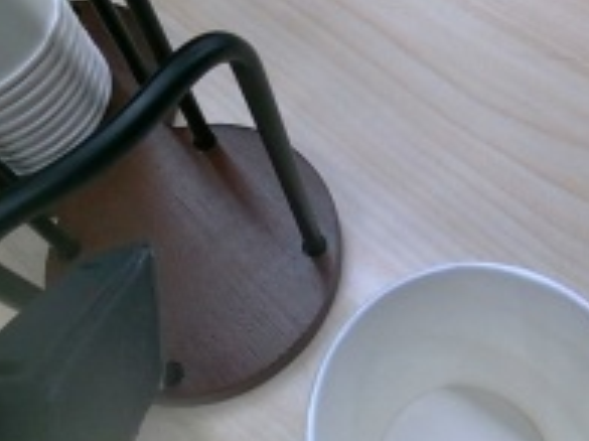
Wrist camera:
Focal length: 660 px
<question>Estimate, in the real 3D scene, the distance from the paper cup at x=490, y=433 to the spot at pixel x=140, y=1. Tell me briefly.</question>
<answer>Approximately 6.6 inches.</answer>
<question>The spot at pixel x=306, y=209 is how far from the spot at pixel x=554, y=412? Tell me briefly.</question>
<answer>About 3.7 inches apart.</answer>
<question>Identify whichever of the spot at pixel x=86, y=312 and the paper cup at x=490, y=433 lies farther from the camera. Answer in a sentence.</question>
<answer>The paper cup at x=490, y=433 is more distant.</answer>
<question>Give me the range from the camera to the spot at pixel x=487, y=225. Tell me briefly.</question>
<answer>Approximately 9.1 inches.</answer>
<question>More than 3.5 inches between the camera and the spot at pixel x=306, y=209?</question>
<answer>yes</answer>
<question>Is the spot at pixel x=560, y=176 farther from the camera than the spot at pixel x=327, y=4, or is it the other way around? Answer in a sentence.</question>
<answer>That's the spot at pixel x=327, y=4.</answer>
